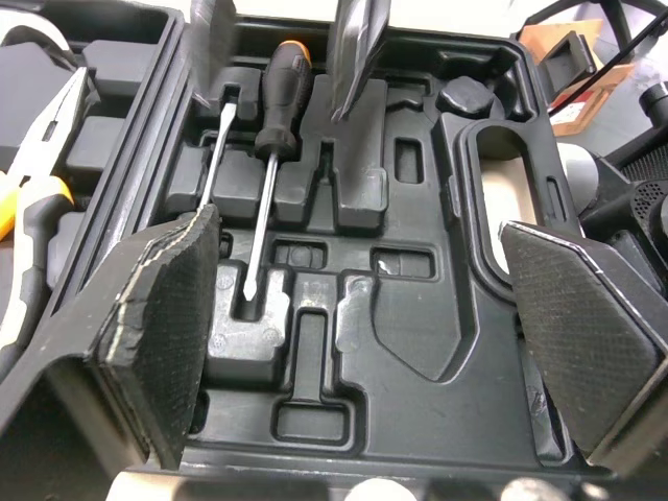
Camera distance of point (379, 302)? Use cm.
16.6 centimeters, roughly.
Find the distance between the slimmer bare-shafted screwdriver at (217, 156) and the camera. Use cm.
Depth: 19.4 centimeters.
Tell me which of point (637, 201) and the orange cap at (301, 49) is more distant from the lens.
Point (637, 201) is the more distant one.
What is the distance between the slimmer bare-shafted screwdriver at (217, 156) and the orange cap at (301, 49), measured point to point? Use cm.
They're about 8.2 centimeters apart.
